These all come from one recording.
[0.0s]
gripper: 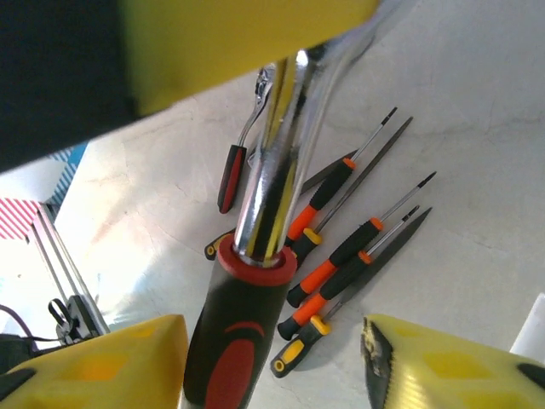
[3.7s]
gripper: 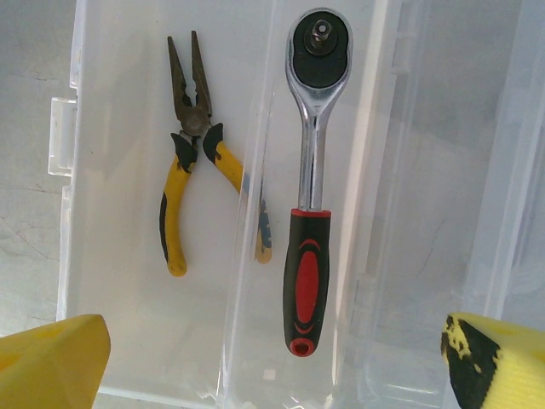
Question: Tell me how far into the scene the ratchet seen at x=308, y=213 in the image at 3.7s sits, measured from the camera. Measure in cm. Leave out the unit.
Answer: 14.3

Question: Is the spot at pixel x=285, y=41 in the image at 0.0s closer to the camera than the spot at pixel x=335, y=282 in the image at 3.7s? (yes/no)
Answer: Yes

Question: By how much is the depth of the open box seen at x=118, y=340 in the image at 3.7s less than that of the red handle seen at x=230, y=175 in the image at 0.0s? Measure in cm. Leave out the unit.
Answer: 6.2

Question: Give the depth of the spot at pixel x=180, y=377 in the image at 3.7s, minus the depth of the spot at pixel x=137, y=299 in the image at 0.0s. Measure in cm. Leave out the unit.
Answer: -20.3

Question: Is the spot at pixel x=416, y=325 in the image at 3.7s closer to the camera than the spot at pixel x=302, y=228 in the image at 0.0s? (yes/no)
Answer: Yes

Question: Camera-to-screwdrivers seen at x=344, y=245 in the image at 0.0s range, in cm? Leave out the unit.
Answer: 24.9

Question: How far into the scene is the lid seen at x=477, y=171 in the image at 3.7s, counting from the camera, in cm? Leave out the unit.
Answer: 22.0

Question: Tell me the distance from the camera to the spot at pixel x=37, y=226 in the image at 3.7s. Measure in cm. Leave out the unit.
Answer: 25.0

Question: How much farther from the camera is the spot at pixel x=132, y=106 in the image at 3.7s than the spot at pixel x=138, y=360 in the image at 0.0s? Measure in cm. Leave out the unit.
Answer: 16.8

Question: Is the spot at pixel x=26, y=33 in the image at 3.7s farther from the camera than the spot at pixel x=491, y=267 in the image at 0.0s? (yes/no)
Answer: Yes

